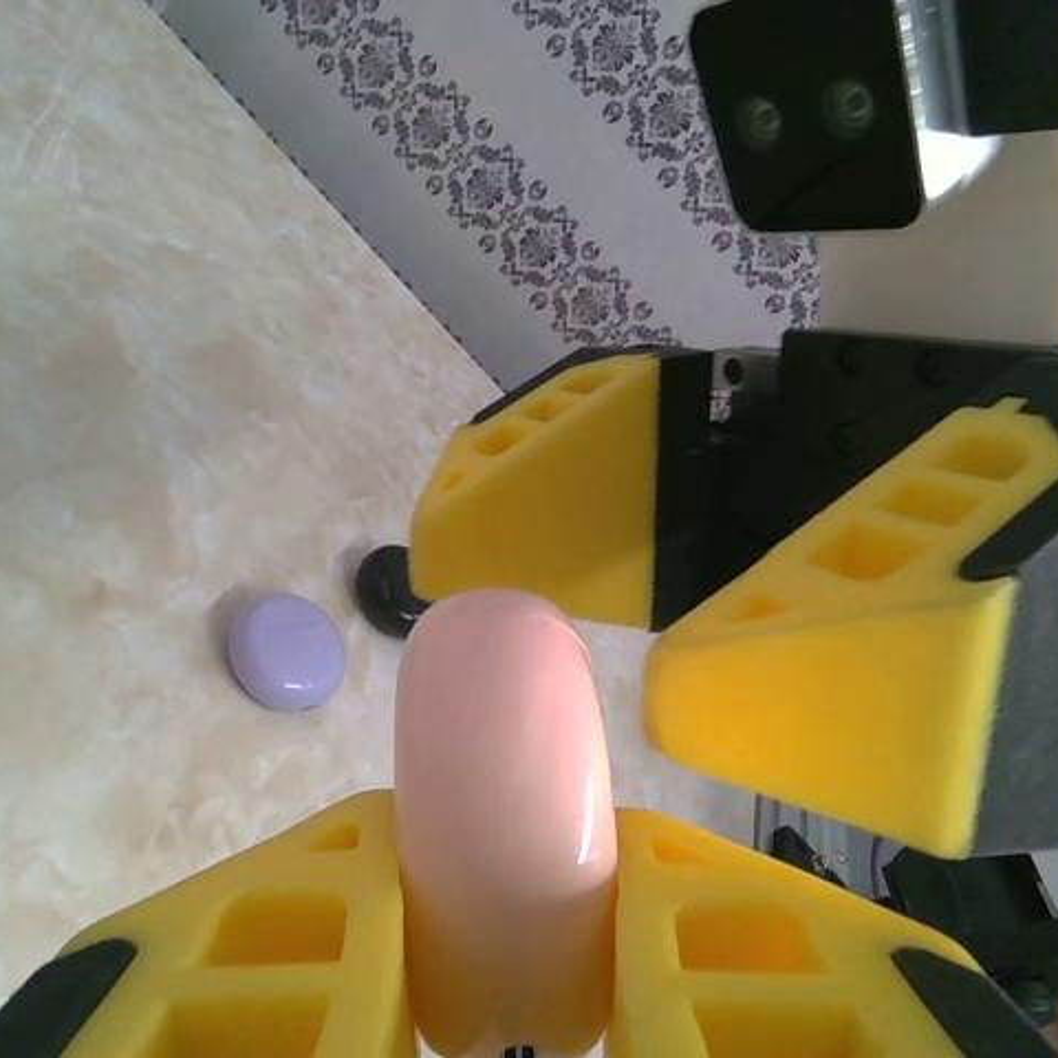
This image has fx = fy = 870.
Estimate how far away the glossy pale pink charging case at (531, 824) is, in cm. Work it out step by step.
Real size ≈ 1.9 cm
Opposite edges: (398, 831), (614, 820)
Apparent size = √((614 − 398)² + (831 − 820)²) = 216 px
Depth = focal length × real size / apparent size = 870 × 1.9 / 216 = 7.7 cm
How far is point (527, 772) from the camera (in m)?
0.073
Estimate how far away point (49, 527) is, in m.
0.316
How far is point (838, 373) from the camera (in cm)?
15.9
